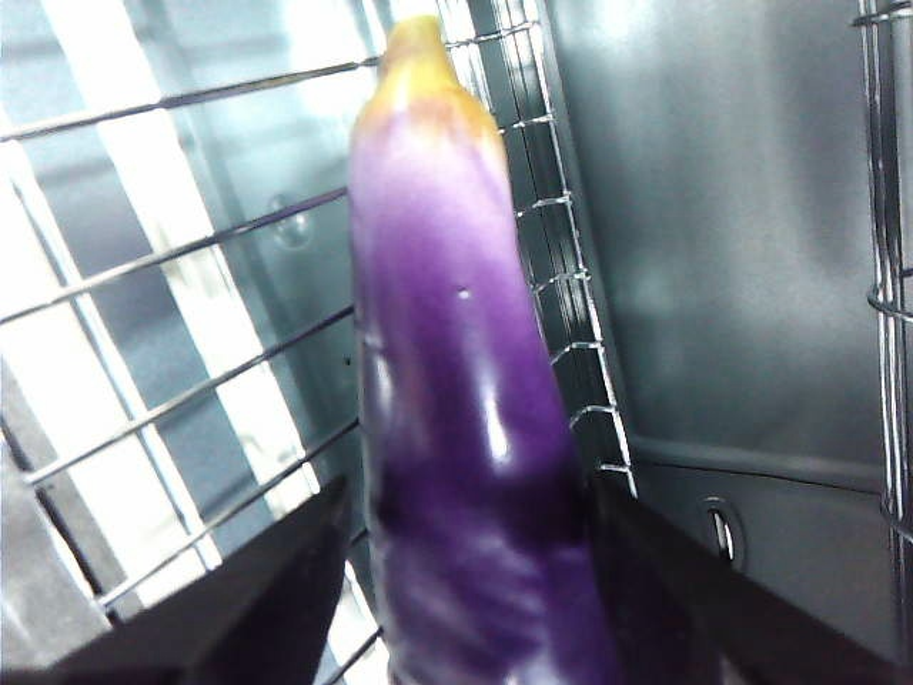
1. Tell the distance of the fingers tips to the eggplant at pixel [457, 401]. Answer in m.
0.026 m
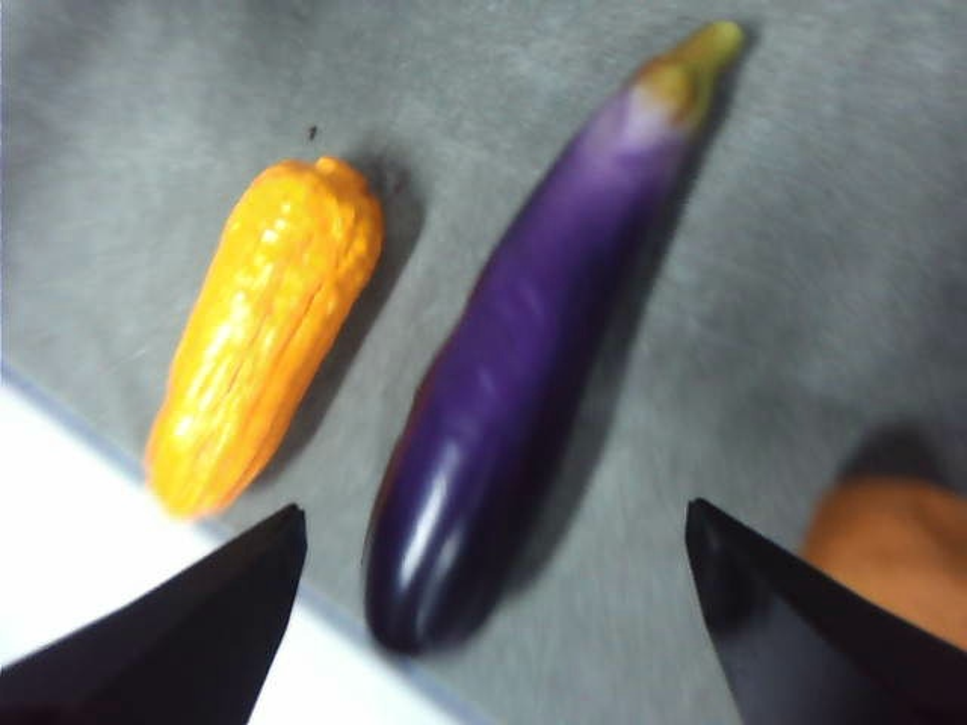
2. Tell the distance of the fingers tips to the eggplant at pixel [514, 346]. Answer in m.
0.067 m
